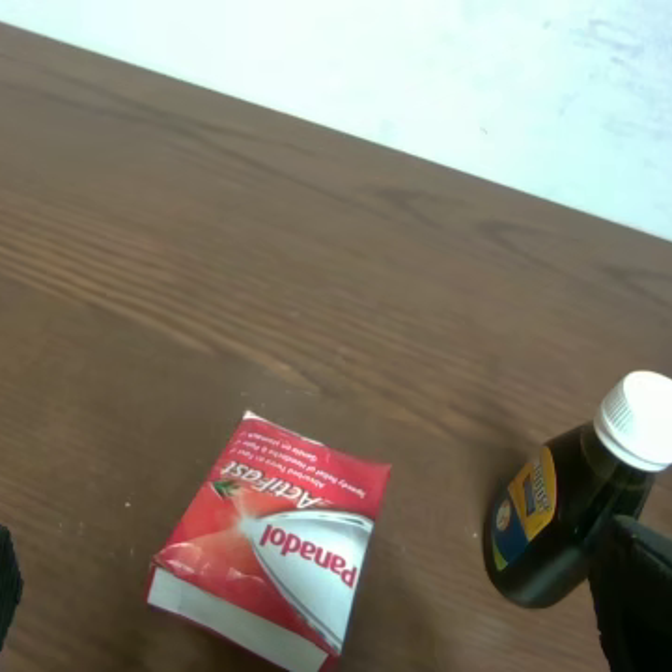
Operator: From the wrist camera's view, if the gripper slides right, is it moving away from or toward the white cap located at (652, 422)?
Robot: toward
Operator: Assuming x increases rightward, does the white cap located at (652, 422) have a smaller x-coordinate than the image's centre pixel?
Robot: no
